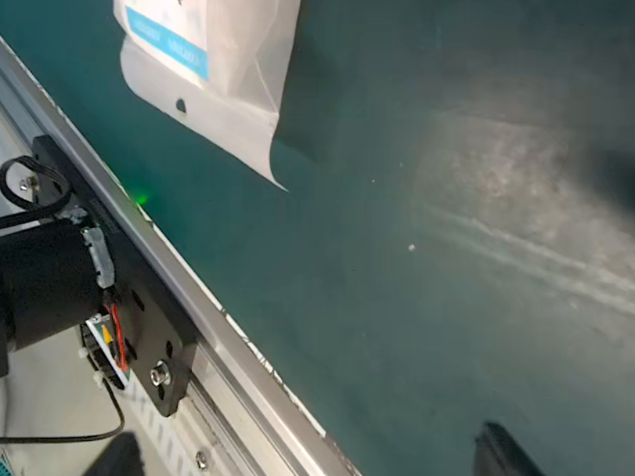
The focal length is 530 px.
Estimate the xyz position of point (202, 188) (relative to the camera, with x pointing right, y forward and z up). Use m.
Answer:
(-0.056, 0.251, 0.024)

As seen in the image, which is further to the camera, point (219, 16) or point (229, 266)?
point (229, 266)

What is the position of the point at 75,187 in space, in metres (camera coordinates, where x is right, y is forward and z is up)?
(-0.158, 0.334, 0.032)

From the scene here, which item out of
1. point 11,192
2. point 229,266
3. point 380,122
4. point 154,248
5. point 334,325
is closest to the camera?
point 380,122

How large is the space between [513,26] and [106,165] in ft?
0.867

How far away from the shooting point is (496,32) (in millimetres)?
136

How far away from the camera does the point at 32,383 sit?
0.550 metres

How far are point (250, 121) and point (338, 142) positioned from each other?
0.034m

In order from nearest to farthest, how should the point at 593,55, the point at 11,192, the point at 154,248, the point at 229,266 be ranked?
the point at 593,55, the point at 229,266, the point at 154,248, the point at 11,192

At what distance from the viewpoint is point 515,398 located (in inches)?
6.56

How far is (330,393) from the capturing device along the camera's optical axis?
0.227 m

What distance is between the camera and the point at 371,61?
164 mm

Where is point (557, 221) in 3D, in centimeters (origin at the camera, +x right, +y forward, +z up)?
(6.2, 14.2, 0.5)

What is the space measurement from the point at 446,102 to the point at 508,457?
0.306ft

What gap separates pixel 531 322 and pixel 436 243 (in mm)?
34

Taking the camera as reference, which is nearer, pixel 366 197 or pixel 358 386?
pixel 366 197

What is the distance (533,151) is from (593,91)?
0.020 m

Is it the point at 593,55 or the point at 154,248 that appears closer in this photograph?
the point at 593,55

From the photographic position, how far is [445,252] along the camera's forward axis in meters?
0.167

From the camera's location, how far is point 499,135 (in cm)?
14.5

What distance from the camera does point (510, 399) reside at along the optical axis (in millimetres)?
168

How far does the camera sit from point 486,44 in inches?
5.46

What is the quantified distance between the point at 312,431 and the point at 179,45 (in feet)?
0.532
